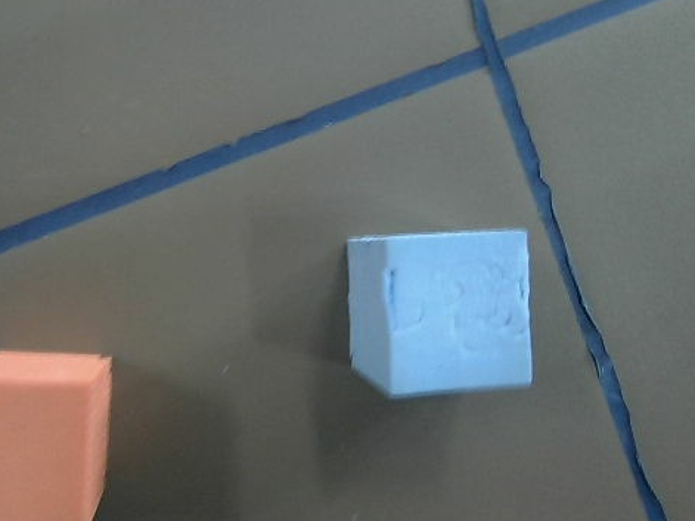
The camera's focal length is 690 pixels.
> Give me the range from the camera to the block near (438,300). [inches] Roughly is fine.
9
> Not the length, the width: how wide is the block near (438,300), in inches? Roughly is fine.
3
